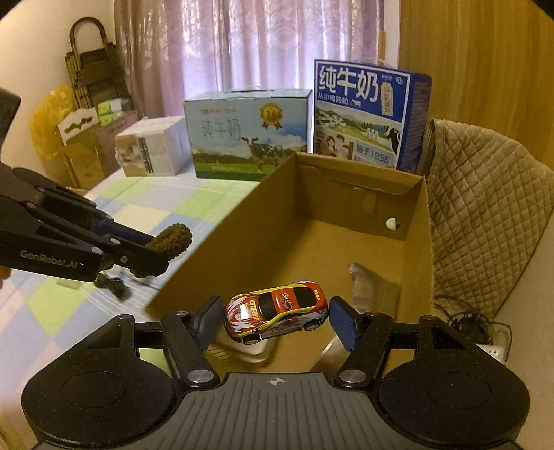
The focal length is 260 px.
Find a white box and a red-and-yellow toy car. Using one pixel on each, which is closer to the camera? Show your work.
White box: at (152, 147), depth ≈ 58.7 cm
Red-and-yellow toy car: at (256, 316), depth ≈ 12.8 cm
Depths: 12.8 < 58.7
Answer: red-and-yellow toy car
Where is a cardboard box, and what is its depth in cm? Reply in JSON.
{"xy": [370, 110], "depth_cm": 40.2}
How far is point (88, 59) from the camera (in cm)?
117.4
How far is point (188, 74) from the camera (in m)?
1.362
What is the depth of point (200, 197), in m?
0.551
